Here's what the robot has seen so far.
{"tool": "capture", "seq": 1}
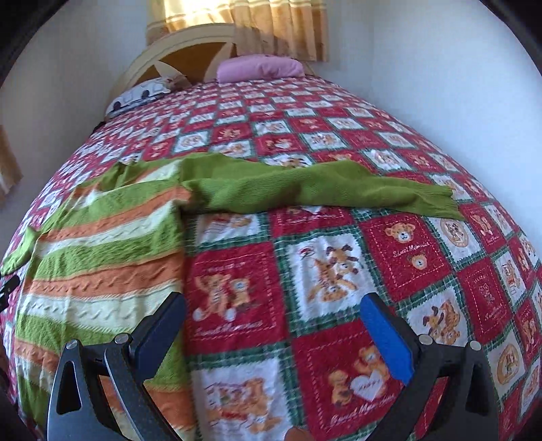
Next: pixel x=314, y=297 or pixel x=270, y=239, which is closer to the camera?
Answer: pixel x=314, y=297
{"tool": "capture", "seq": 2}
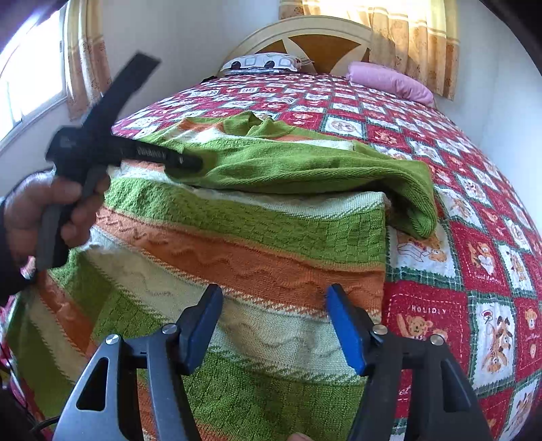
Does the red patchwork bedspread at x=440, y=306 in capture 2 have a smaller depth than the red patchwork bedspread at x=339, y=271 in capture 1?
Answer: Yes.
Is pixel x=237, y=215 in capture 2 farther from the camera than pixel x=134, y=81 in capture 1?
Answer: No.
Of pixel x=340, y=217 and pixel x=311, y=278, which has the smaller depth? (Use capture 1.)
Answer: pixel x=311, y=278
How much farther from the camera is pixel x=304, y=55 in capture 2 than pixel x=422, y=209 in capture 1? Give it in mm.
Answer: 961
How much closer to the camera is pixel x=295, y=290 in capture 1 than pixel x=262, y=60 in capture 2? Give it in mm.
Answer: 892
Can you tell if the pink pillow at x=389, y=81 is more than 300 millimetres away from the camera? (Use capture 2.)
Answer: Yes.
